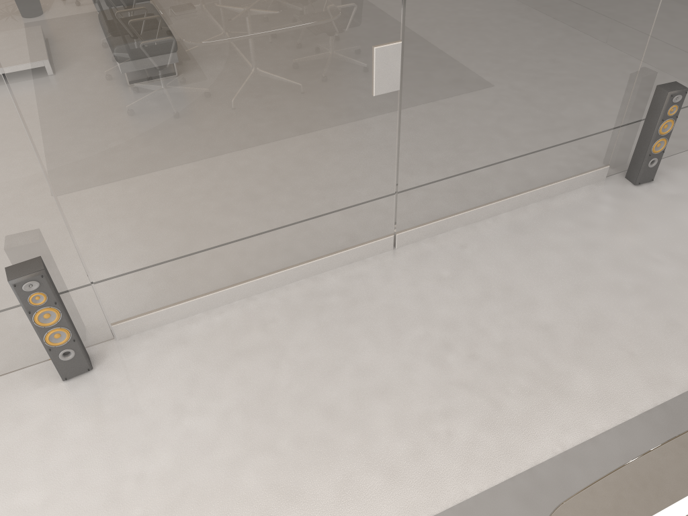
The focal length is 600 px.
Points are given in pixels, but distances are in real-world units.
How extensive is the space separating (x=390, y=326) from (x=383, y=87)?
1260mm

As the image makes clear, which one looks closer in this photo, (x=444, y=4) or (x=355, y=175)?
(x=444, y=4)

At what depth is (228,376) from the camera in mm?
3039

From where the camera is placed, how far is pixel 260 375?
3041mm

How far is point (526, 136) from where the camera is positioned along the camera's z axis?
12.0ft

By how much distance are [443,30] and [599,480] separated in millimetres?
2138

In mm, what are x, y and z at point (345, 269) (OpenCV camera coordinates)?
(6, 67, 3620)

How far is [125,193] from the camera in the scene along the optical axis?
8.98 ft

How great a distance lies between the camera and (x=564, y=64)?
3419mm

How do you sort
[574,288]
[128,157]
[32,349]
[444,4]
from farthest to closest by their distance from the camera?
[574,288] > [32,349] > [444,4] > [128,157]

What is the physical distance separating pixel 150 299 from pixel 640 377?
2.55 m

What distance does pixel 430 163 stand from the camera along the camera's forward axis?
3443 millimetres

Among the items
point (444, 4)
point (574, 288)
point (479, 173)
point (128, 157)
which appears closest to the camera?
point (128, 157)

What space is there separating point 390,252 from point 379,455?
1398 mm

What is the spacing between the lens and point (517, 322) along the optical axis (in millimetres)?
3265

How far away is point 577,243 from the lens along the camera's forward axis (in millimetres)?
3745

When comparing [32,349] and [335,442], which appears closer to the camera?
[335,442]

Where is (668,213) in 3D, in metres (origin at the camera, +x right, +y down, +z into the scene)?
(2.15, -0.30, 3.95)

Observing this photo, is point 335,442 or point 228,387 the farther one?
point 228,387

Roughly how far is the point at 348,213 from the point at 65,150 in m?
1.51

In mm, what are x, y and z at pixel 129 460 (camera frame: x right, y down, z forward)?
(-973, 918, 2701)

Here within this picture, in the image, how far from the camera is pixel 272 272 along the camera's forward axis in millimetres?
3433

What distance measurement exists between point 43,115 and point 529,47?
7.99 ft
